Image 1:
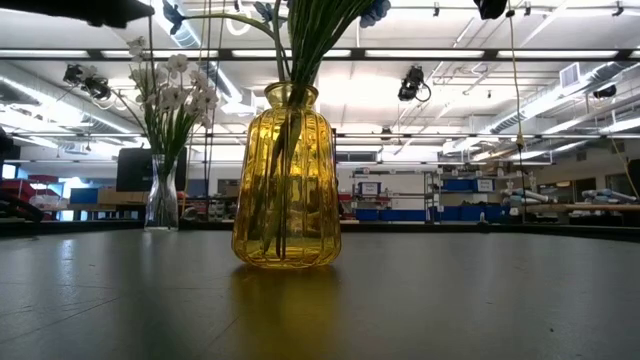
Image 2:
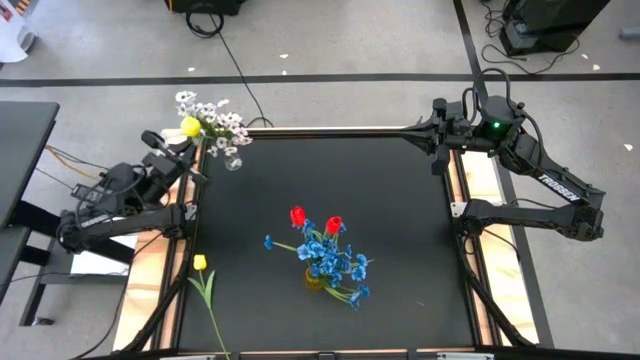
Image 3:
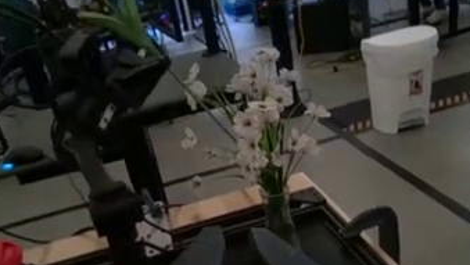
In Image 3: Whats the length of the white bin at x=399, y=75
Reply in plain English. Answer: Judging from the image, the white bin at x=399, y=75 is about 0.63 meters long.
